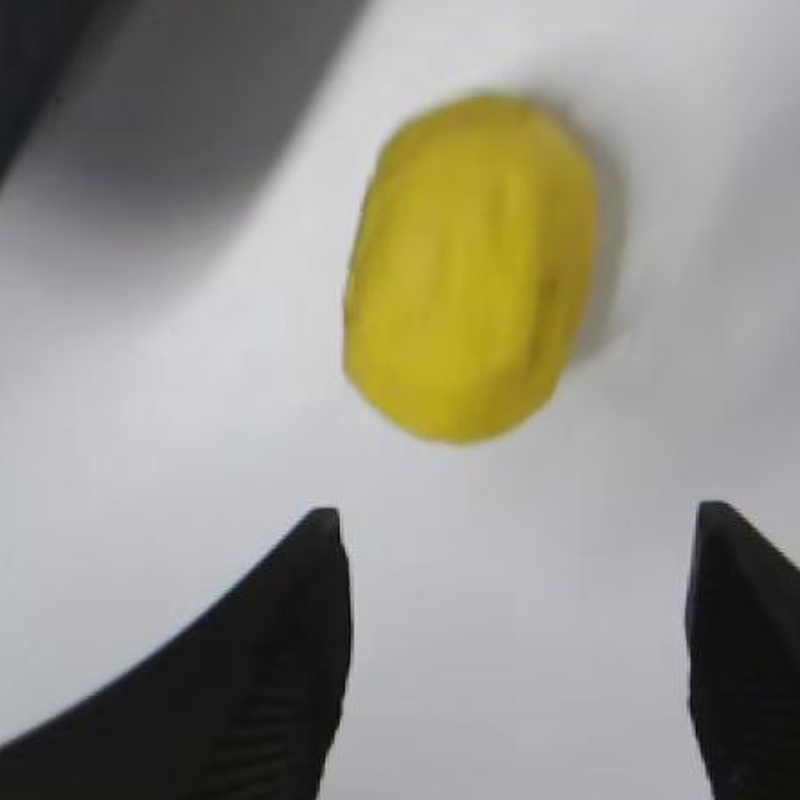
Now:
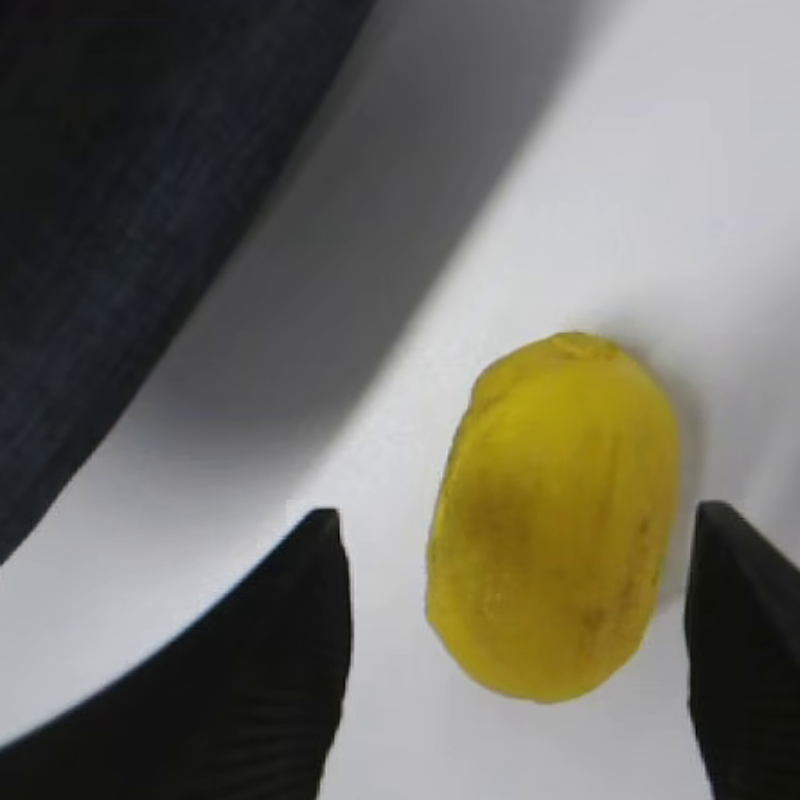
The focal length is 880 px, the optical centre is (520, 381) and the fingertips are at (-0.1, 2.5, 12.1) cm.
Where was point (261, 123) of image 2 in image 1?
out of view
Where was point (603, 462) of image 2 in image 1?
[509, 231]
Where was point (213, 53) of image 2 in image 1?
out of view
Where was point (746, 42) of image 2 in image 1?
out of view
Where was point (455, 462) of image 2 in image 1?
[358, 238]
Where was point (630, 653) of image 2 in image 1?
[546, 398]
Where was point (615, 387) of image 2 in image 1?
[524, 153]
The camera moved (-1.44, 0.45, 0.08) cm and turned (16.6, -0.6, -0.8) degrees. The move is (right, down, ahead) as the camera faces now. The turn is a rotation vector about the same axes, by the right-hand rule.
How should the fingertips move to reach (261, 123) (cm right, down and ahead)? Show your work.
Same point in image 1: out of view, so can't triangulate
Depth by eye ≈ 15.4 cm
Right of the camera = (x - centre x) · depth / focal length = (261 - 520) · 15.4 / 880 = -4.5 cm
Down from the camera = (y - centre y) · depth / focal length = (123 - 381) · 15.4 / 880 = -4.5 cm
Offset = (right, down, depth) - fingertips = (-4.5, -4.5, 15.4) - (-0.1, 2.5, 12.1) = (-4.4, -7.0, 3.3) cm
Between the fingers? no
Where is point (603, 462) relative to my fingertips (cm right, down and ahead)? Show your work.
Same point in image 1: (509, 231)
Lens distortion: small
Without the rotation = (509, 231) rotated by (-16.6, 0.6, 0.8) degrees = (519, 488)
Shift in x = 519 - 603 = -84 px
Pixels from centre = 519 - 520 = -1 px
Depth = (focal length · move right - pixels from centre · move ahead) / shift = (880 · (-1.44) - (-1) · 0.08) / (-84) = (-1267.2 - (-0.08)) / (-84) = -1267.12 / (-84) = 15.1 cm
Right of the camera = (x - centre x) · depth / focal length = (603 - 520) · 15.1 / 880 = 1.4 cm
Down from the camera = (y - centre y) · depth / focal length = (462 - 381) · 15.1 / 880 = 1.4 cm
Offset = (right, down, depth) - fingertips = (1.4, 1.4, 15.1) - (-0.1, 2.5, 12.1) = (1.5, -1.1, 3.0) cm
Between the fingers? no
